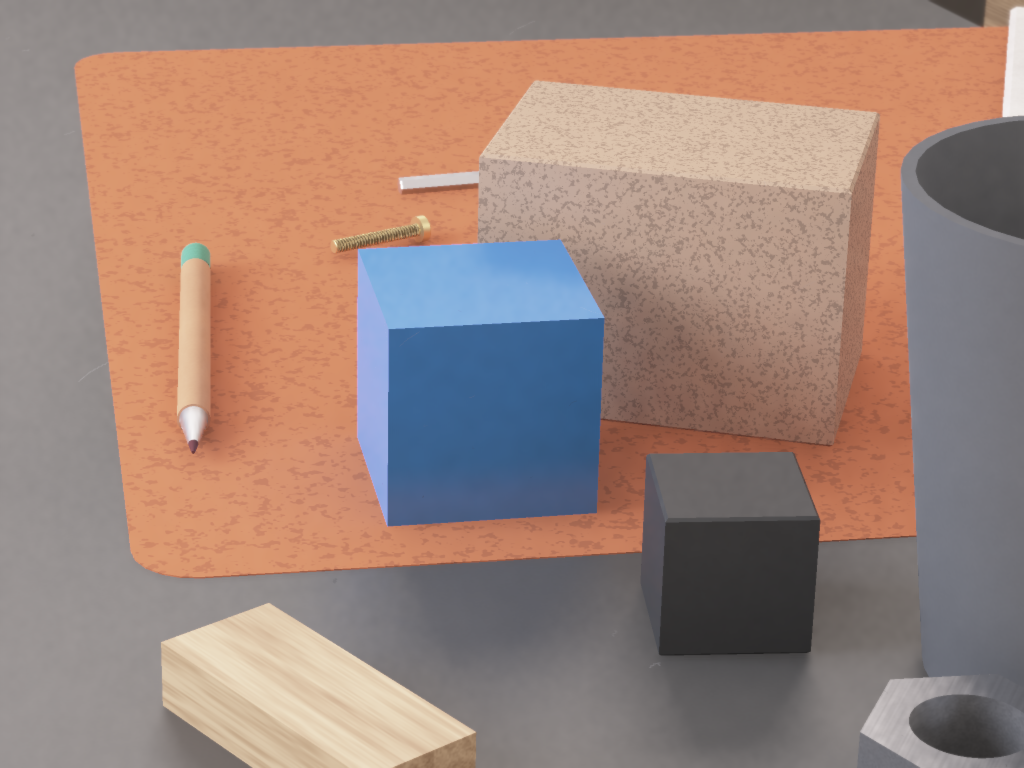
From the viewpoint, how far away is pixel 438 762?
0.570 meters

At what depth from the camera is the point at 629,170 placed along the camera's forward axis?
0.715m

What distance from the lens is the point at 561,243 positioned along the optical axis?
718mm

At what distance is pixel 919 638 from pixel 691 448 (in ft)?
0.343

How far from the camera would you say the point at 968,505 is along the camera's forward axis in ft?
1.946

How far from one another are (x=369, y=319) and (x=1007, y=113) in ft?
1.037

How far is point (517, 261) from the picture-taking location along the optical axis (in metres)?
0.706

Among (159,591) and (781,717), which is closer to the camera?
(781,717)

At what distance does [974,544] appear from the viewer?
0.596m

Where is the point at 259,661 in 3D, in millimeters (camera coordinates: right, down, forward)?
(-51, 56, 598)

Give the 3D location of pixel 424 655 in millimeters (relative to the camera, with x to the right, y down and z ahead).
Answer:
(-19, 58, 632)

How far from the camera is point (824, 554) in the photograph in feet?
2.231

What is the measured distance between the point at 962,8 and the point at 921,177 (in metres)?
2.498

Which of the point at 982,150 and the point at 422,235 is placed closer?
the point at 982,150

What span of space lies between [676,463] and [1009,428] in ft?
0.304

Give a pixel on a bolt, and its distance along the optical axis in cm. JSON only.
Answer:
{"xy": [385, 236], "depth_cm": 84.6}

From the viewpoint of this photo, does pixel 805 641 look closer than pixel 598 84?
Yes

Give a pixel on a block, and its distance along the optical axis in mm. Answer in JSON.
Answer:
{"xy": [478, 382], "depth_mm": 676}

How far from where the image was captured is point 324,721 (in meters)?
0.577
